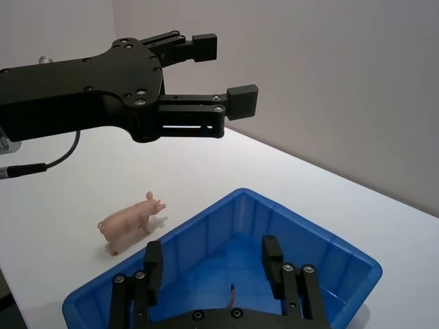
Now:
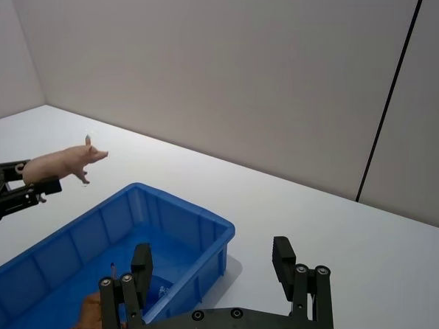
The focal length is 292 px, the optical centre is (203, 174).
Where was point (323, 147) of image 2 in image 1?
out of view
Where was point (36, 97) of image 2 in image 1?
hidden
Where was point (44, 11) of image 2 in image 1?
out of view
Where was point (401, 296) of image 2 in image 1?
out of view
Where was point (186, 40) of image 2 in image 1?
[307, 26]
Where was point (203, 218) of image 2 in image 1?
[334, 247]
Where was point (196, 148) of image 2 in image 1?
[290, 150]
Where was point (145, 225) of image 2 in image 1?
[244, 236]
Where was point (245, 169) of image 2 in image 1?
[352, 183]
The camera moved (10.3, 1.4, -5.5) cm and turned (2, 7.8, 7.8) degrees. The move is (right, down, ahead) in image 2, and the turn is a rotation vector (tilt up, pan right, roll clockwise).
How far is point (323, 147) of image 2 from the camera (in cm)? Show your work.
Same point in image 1: out of view, so can't triangulate
Depth by eye ≈ 48.2 cm
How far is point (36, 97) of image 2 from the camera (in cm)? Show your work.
Same point in image 1: hidden, so can't triangulate
Depth by eye ≈ 94.0 cm
